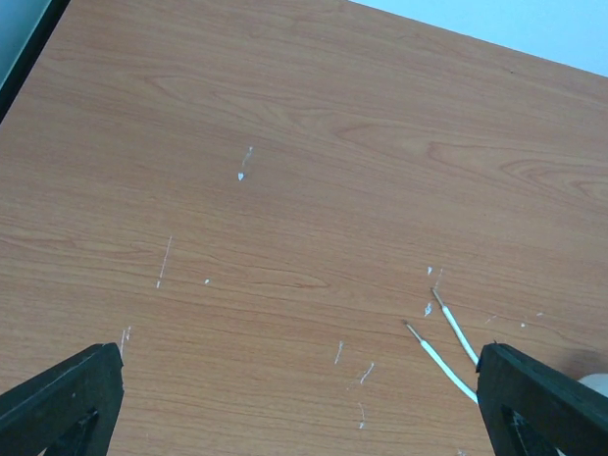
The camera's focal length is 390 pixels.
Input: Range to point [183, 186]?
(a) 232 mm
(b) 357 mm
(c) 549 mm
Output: b
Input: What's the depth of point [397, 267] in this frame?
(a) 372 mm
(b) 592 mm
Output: a
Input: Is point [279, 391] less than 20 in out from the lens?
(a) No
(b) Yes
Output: b
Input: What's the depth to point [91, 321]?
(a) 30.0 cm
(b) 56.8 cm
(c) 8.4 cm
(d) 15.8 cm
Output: a
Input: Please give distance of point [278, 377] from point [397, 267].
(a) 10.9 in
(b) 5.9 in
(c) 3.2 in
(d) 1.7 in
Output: b
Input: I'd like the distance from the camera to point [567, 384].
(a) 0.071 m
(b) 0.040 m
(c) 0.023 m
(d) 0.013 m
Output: a
